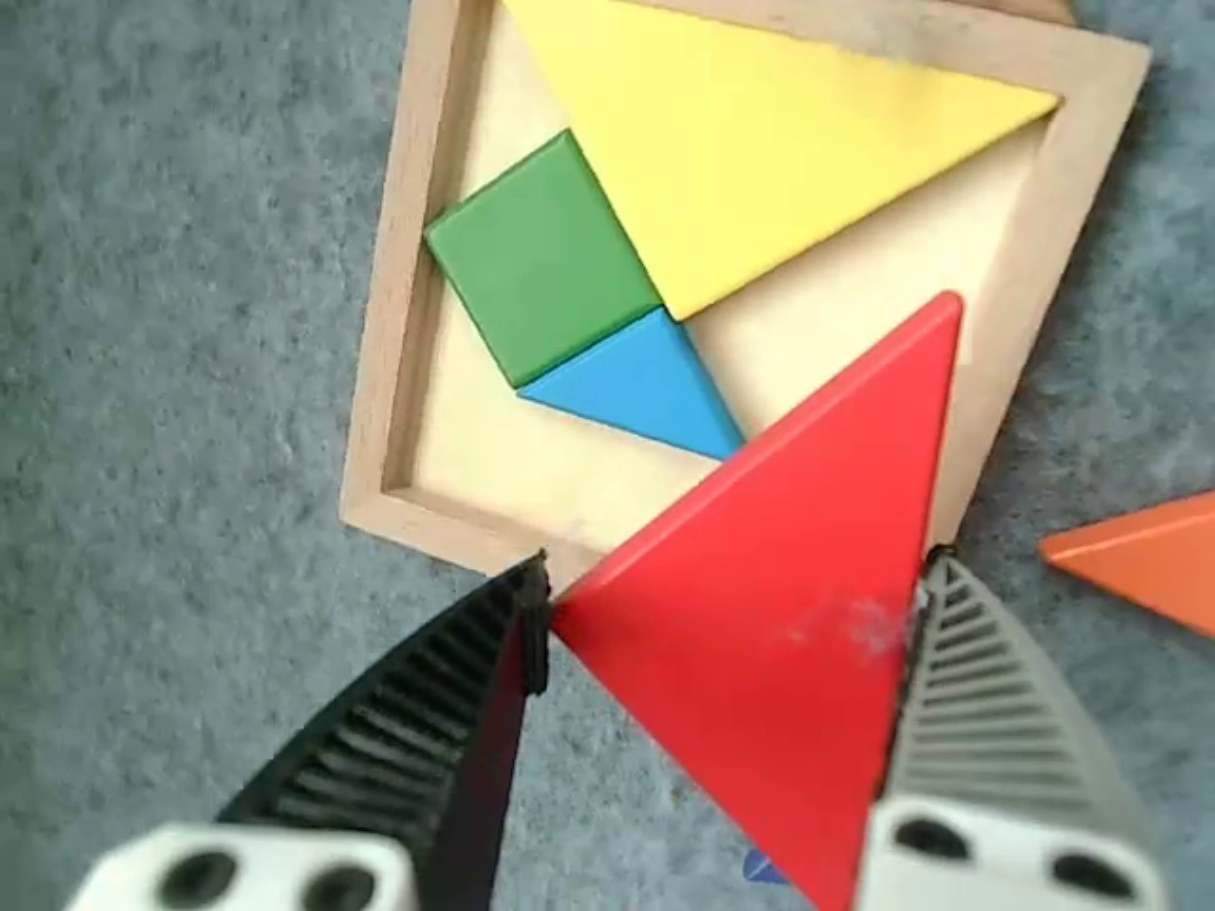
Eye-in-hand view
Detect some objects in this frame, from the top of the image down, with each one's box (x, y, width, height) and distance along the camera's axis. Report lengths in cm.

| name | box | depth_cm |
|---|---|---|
| yellow triangle block | [505, 0, 552, 319] | 14.6 |
| wooden puzzle tray | [342, 0, 807, 588] | 18.6 |
| green square block | [427, 131, 234, 256] | 16.0 |
| blue triangle block | [518, 307, 226, 152] | 16.0 |
| orange block | [1038, 492, 177, 144] | 14.3 |

